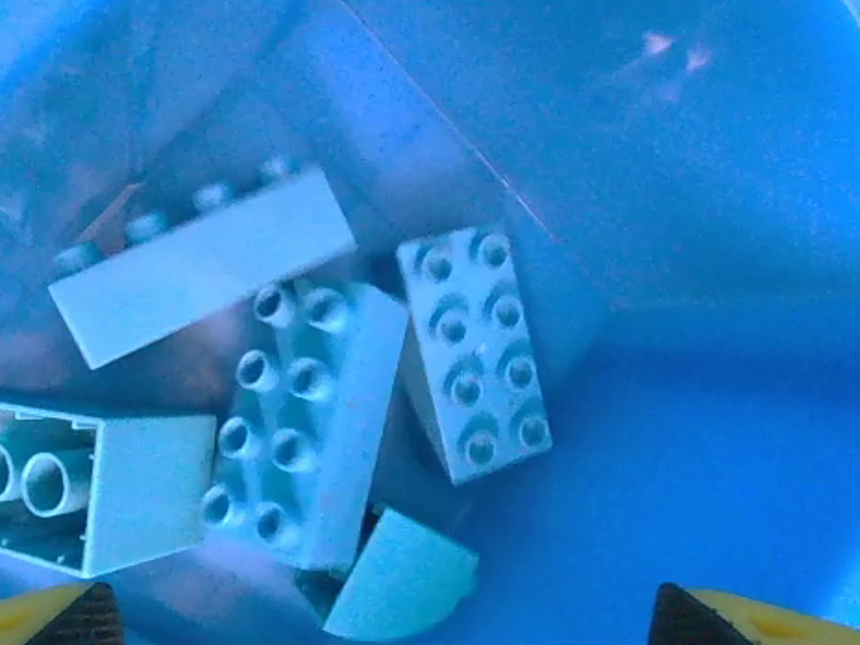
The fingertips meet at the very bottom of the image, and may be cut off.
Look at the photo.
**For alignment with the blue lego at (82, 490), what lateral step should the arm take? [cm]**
Left: 6.3cm.

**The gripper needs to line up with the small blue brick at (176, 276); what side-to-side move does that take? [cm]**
Left: 4.4cm.

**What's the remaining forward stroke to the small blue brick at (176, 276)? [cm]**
Roughly 7.4cm.

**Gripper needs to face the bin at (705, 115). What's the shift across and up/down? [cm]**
Right: 6.2cm, up: 5.2cm.

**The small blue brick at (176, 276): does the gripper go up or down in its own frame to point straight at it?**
Up.

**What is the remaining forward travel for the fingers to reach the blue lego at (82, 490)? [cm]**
Roughly 5.1cm.

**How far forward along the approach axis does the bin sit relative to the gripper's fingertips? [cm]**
Roughly 8.1cm.

